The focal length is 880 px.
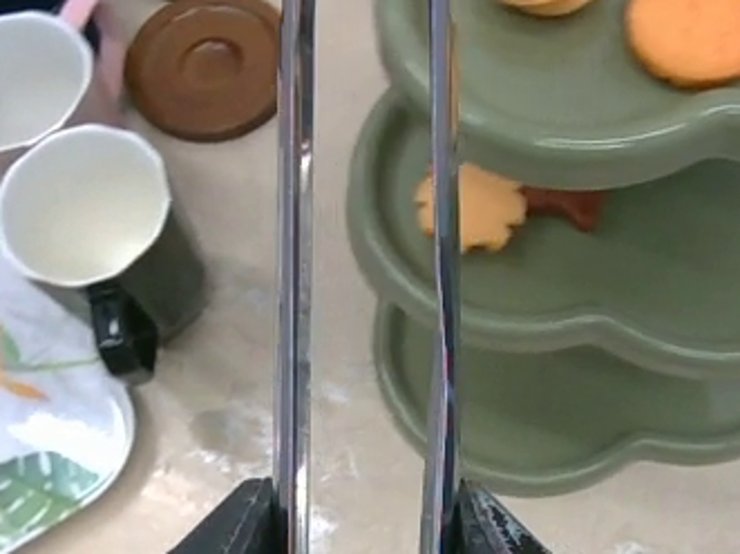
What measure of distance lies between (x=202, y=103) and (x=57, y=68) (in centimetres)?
10.8

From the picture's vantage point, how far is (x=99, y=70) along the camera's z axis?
1.509 ft

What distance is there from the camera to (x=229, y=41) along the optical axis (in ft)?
1.90

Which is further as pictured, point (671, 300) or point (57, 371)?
point (57, 371)

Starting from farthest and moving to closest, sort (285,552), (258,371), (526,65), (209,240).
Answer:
(209,240)
(258,371)
(526,65)
(285,552)

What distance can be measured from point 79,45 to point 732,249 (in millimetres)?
321

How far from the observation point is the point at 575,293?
1.130 ft

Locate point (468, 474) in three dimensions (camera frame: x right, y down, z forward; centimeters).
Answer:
(5.1, 10.2, 44.4)

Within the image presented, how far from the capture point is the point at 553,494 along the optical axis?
44.5cm

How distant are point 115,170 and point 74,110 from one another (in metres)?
0.04

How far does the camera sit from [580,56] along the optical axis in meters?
0.26

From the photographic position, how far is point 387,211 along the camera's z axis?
1.206 feet

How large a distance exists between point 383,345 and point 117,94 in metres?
0.21

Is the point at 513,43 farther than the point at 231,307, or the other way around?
the point at 231,307

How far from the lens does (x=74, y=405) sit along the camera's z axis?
483mm

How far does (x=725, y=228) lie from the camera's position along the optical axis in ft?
1.15

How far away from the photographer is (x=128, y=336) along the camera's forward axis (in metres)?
0.40

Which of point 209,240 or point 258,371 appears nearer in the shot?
point 258,371

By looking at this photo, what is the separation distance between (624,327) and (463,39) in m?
0.13

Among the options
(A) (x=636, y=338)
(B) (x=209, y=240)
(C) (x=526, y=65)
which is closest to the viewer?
(C) (x=526, y=65)

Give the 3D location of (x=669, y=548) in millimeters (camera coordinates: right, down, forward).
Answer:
(152, 137, 429)

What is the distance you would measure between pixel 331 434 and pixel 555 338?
0.17 m

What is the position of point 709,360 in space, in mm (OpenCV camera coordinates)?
(127, 31, 325)
